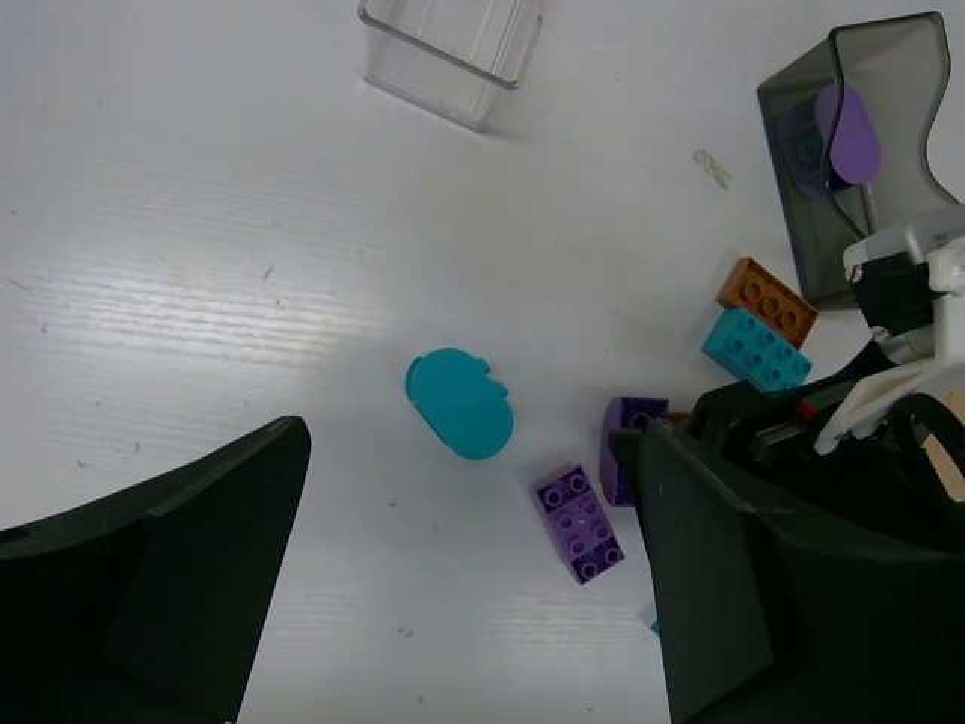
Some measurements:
To bring the purple brick @ column 567, row 504 and the gripper together by moving only the purple brick @ column 567, row 504, which way should it go in the camera view: right or left?
Answer:
left
Of the gripper's left or right sides in the wrist camera view, which one has the purple brick @ column 567, row 504?
Answer:
right
